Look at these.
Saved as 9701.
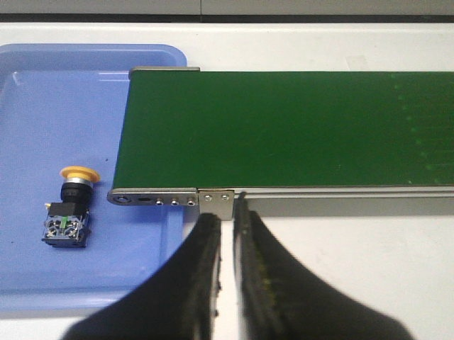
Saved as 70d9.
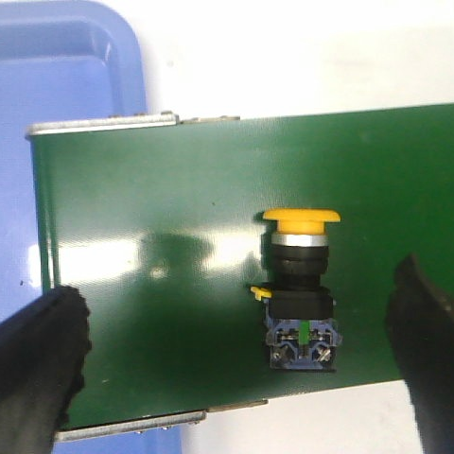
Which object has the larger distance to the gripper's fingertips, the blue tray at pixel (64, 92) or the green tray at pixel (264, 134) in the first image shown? blue tray
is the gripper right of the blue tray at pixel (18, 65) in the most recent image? yep
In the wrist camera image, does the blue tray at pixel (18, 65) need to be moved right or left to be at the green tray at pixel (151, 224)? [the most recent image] right
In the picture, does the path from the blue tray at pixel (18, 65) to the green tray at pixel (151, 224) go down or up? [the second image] down
